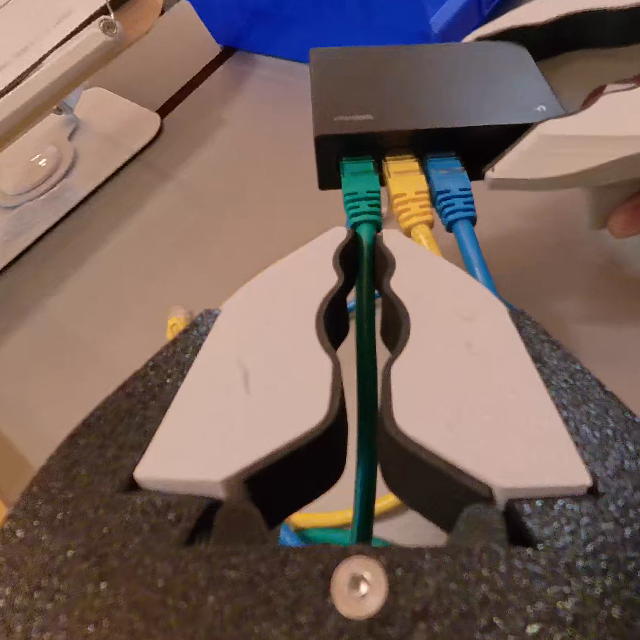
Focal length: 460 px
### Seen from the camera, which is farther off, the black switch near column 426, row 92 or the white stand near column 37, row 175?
the white stand

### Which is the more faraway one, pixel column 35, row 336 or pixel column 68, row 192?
pixel column 68, row 192

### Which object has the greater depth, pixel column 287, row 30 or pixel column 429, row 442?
pixel column 287, row 30

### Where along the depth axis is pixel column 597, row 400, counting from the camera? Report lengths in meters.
0.072m

